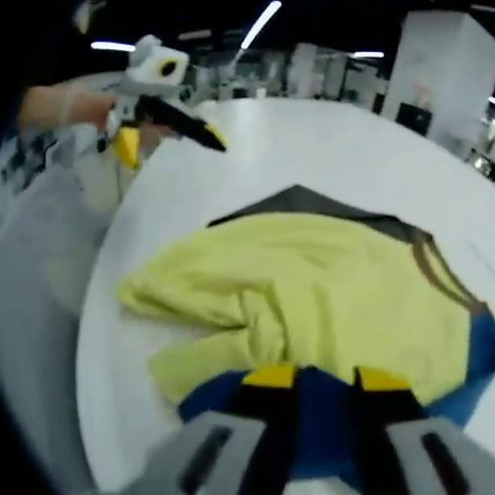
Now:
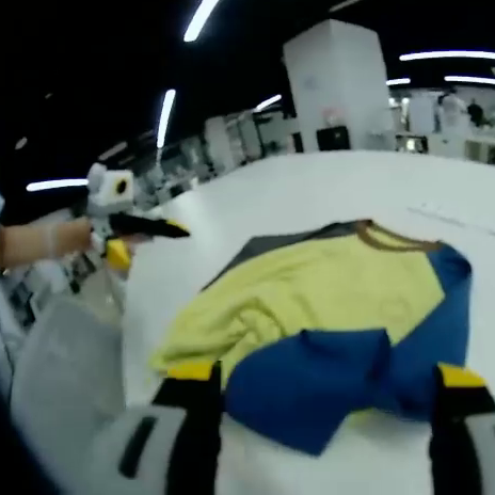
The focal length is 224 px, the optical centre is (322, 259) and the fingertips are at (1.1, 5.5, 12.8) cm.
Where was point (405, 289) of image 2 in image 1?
[434, 348]
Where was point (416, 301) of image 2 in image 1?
[439, 369]
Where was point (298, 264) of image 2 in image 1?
[333, 246]
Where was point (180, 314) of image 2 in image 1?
[173, 244]
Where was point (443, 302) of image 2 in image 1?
[463, 389]
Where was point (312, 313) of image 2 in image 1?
[326, 315]
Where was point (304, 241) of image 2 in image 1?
[351, 221]
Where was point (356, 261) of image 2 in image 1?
[399, 282]
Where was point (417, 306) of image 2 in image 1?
[438, 376]
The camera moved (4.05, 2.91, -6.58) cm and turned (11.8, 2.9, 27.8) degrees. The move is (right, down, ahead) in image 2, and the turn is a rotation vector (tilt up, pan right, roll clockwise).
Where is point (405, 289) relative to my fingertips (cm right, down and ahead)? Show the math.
Same point in image 1: (434, 348)
Lens distortion: too large to triangulate
Depth: about 24.0 cm
Right of the camera: about 9.4 cm
Down from the camera: about 3.4 cm
From the fingertips = (right, down, depth) - fingertips = (9.4, 3.4, 24.0) - (1.1, 5.5, 12.8) = (8.3, -2.1, 11.2) cm
Is that point where the fingertips would close? no
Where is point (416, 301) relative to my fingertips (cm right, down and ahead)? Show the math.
Same point in image 1: (439, 369)
Lens distortion: too large to triangulate
Depth: about 22.2 cm
Right of the camera: about 10.0 cm
Down from the camera: about 4.4 cm
From the fingertips = (right, down, depth) - fingertips = (10.0, 4.4, 22.2) - (1.1, 5.5, 12.8) = (8.9, -1.1, 9.4) cm
Is that point where the fingertips would close? no
